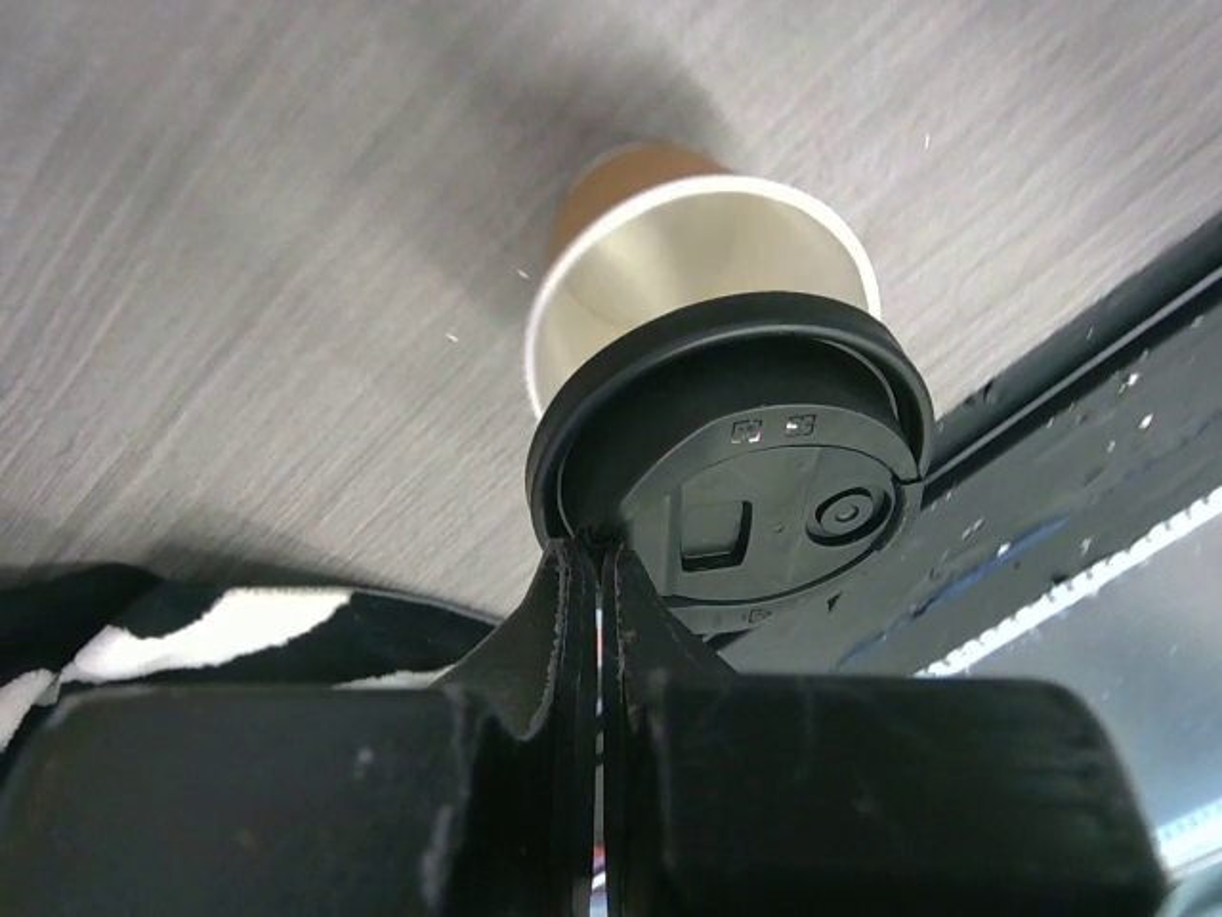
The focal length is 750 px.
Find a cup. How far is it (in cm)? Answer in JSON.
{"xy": [659, 230], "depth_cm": 25.7}
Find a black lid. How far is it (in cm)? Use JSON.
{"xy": [745, 438], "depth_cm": 13.4}
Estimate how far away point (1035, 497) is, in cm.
35.8
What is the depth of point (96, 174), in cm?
22.2
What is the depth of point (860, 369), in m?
0.14
